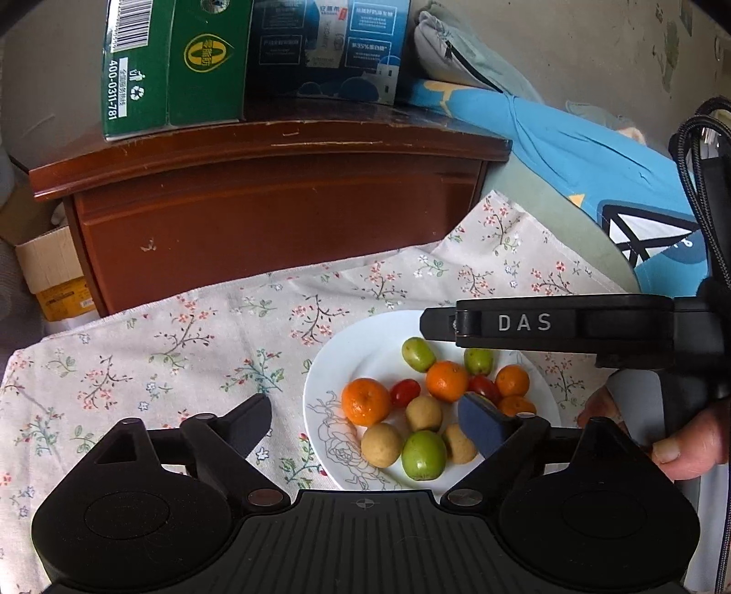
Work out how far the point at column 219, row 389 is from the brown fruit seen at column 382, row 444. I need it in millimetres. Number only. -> 130
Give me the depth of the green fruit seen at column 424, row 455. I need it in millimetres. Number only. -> 196
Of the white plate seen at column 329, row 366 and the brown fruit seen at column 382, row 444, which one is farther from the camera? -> white plate
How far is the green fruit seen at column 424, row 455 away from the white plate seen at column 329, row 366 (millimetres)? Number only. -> 103
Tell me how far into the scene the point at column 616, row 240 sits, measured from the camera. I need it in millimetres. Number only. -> 266
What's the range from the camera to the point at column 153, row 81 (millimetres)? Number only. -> 165
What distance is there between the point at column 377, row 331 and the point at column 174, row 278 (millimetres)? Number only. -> 199
